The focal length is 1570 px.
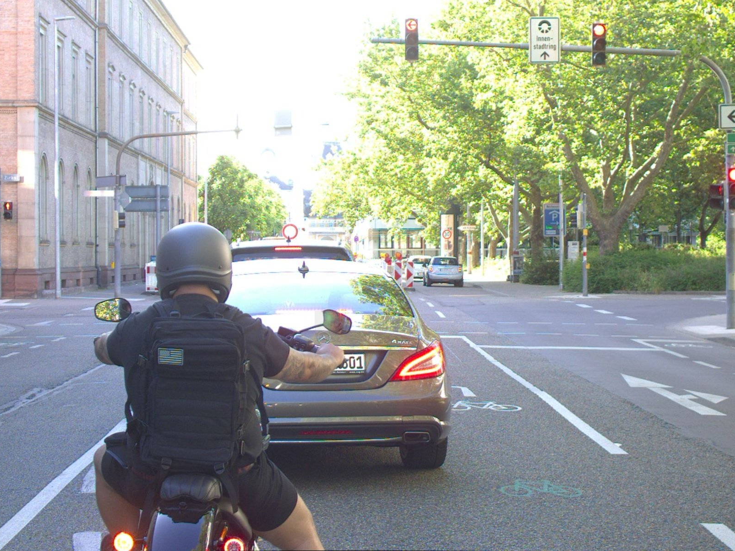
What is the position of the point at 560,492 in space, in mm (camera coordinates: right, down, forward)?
(1215, 1358, 9951)

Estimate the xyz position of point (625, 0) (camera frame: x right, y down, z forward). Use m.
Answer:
(8.59, -9.08, 52.40)

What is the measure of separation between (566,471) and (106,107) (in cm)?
5077

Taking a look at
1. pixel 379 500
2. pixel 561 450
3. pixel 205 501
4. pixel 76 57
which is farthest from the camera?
pixel 76 57

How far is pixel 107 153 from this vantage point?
59861mm

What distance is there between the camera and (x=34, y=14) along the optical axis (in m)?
48.1

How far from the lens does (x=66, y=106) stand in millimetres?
51358

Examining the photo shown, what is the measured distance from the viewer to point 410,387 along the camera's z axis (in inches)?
384

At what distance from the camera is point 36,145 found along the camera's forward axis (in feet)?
158

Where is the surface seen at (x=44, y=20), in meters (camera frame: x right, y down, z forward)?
(-9.89, -7.75, 48.04)

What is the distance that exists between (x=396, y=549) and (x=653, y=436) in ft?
17.7

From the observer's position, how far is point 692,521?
9.03 metres

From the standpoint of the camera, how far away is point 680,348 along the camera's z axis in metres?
25.1

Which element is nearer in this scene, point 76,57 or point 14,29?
point 14,29

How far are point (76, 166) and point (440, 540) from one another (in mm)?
46722

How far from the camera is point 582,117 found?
5856 centimetres

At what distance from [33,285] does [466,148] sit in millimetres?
29793

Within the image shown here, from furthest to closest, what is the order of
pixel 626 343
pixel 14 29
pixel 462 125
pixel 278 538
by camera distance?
pixel 462 125, pixel 14 29, pixel 626 343, pixel 278 538

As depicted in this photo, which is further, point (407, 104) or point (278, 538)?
point (407, 104)

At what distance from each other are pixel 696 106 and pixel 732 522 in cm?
5622

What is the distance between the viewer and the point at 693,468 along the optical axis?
1121 centimetres

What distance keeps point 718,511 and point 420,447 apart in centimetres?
195

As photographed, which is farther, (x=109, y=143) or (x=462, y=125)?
(x=462, y=125)
